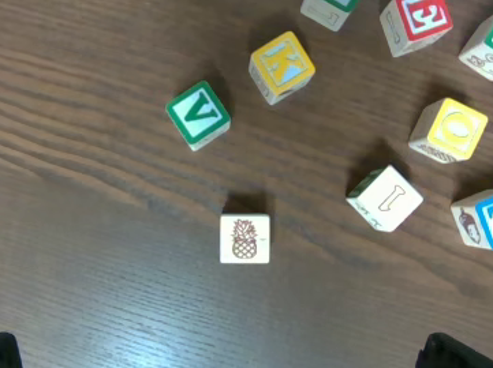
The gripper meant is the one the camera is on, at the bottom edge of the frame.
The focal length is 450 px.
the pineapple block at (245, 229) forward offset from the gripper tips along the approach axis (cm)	16.7
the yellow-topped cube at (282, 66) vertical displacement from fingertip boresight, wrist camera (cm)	up: 2.9
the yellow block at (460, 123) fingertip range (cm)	24.5
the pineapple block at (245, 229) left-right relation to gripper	right
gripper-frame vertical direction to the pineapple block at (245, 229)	down
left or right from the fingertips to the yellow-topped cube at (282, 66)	right
